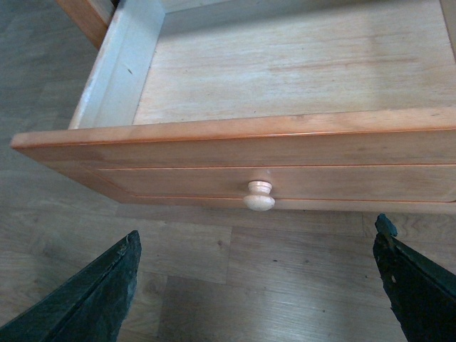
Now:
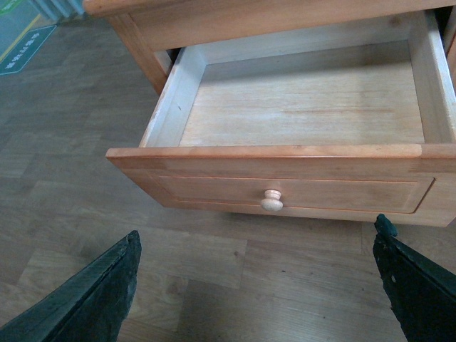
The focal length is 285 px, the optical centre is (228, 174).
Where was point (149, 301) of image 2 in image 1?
hidden
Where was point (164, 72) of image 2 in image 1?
[103, 20]
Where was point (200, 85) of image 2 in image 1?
[159, 40]
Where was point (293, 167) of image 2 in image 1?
[290, 149]
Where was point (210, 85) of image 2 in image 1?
[171, 39]
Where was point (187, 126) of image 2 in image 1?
[143, 96]
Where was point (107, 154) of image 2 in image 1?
[13, 143]
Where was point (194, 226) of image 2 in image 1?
[170, 213]
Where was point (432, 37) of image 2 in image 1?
out of view
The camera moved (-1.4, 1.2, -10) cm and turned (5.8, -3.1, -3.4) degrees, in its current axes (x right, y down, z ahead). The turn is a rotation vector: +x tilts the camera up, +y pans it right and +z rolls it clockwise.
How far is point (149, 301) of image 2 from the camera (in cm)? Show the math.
Match in image 1: hidden, so can't triangulate
Estimated depth ≈ 65.9 cm
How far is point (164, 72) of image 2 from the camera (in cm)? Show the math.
Match in image 1: (103, 20)
Lens distortion: small
With the camera's turn undone = (103, 20) rotated by (-5.8, 3.1, 3.4) degrees = (134, 52)
Disparity in x = 134 - 164 = -30 px
Pixels from centre = 134 - 228 = -94 px
Depth = (focal length * move right - pixels from centre * move ahead) / disparity = (285 * (-1.4) - (-94) * (-10)) / (-30) = (-399 - 940) / (-30) = -1339 / (-30) = 44.6 cm
